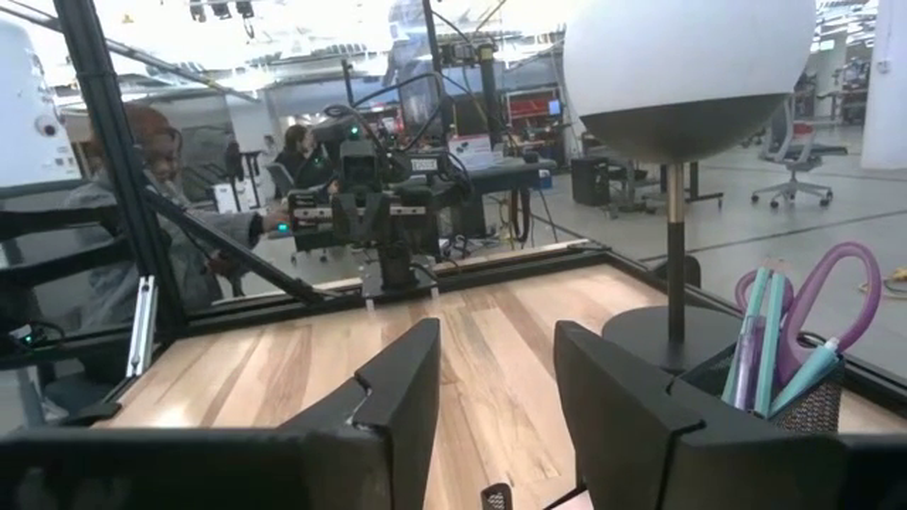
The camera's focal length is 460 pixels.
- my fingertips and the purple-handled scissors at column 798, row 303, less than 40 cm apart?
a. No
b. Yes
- b
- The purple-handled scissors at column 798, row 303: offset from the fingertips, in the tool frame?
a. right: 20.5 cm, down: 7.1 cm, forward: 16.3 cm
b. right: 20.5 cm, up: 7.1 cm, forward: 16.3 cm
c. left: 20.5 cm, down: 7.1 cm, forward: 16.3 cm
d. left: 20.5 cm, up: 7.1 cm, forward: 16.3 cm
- a
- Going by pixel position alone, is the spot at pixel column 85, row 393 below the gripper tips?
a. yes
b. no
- a
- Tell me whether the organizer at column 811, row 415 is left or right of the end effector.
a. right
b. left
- a
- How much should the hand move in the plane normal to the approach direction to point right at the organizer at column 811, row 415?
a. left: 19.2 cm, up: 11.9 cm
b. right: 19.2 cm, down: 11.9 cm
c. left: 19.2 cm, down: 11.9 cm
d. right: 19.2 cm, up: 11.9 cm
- b
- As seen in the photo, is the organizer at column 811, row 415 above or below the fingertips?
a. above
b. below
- b
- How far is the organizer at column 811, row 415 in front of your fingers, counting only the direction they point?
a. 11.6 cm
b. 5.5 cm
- a
